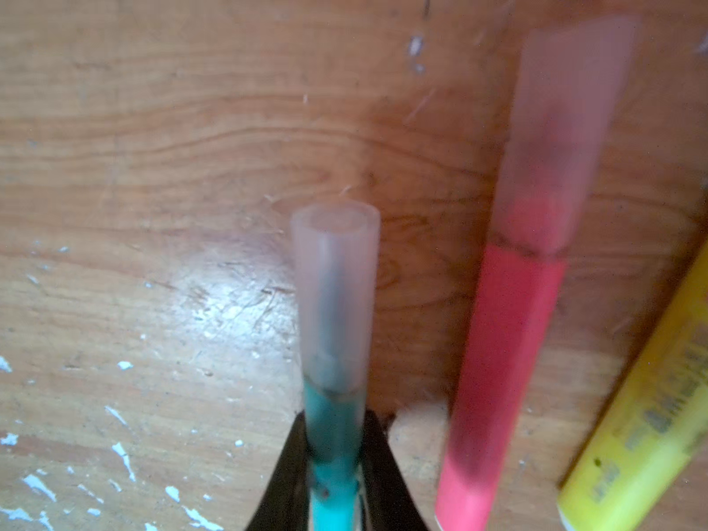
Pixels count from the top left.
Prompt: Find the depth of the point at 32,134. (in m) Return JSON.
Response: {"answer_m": 0.067}

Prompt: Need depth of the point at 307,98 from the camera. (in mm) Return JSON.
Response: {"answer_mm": 62}

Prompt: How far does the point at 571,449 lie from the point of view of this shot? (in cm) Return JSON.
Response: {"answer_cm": 9.8}

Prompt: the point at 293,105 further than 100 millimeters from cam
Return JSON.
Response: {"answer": false}

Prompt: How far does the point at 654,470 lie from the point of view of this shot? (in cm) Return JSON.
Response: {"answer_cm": 8.0}

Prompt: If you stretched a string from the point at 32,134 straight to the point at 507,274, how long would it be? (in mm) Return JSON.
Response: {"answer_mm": 116}

